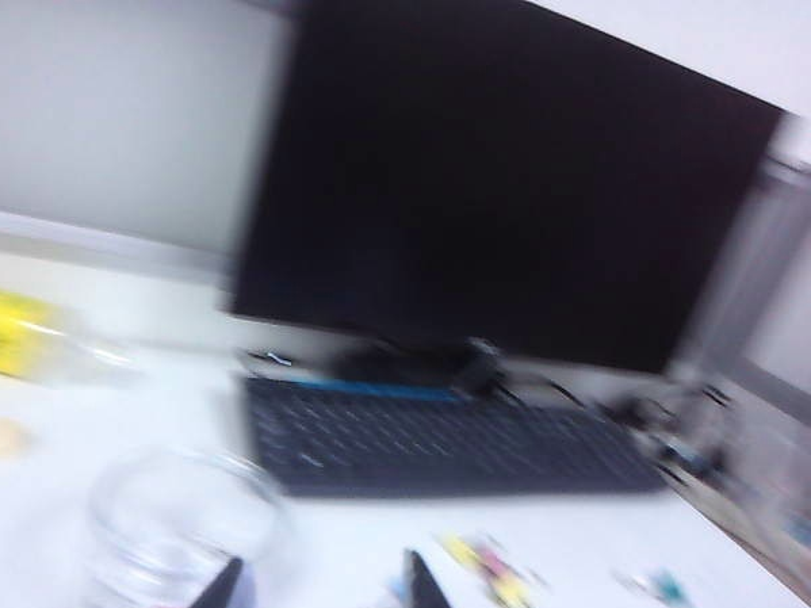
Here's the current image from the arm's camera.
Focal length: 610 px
Input: What's the left-right separation from the fingertips to the clips near (x=500, y=576)?
Output: Right 0.086 m.
Input: Checking: how far is the clips near (x=500, y=576) from my camera right now?
Output: Roughly 0.442 m.
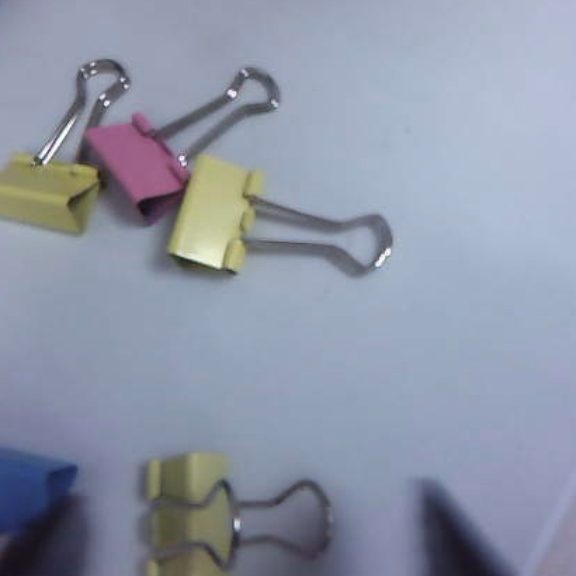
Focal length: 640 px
Input: What's the left-right separation from the fingertips to the blue clip near (x=3, y=481)?
Output: Left 0.054 m.
Input: Checking: how far is the pink clip near (x=135, y=165) from my camera right now?
Output: Roughly 0.149 m.
